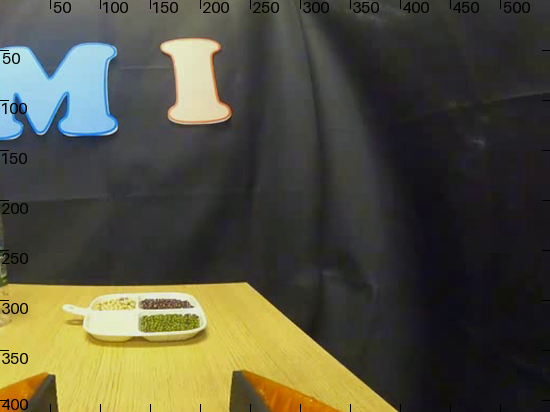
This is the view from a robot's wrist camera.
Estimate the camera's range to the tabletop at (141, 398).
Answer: 0.23 m
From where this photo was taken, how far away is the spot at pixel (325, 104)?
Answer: 0.81 m
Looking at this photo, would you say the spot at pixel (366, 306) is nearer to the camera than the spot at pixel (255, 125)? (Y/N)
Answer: Y
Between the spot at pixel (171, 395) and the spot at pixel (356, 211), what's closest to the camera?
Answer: the spot at pixel (171, 395)
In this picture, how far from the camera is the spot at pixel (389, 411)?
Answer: 0.24 m
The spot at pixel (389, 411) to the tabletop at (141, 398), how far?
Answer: 0.21 m
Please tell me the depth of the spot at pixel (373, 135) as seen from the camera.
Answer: 0.74 m
